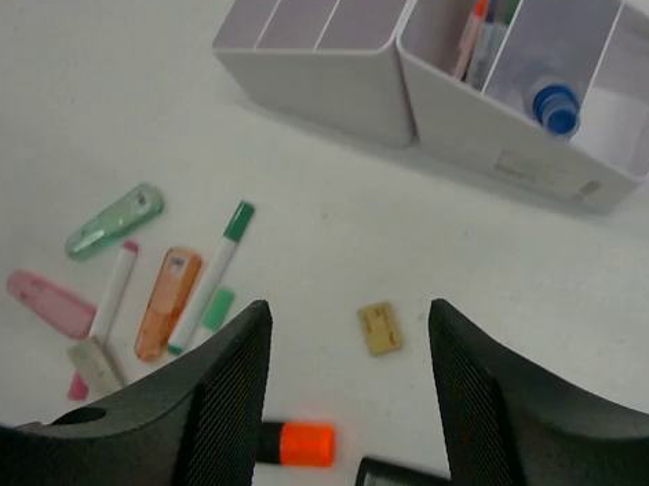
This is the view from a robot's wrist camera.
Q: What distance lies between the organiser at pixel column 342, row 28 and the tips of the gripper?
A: 8.1 in away.
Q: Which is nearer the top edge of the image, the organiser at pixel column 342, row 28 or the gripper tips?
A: The organiser at pixel column 342, row 28 is nearer the top of the image than the gripper tips.
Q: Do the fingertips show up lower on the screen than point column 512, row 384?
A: No.
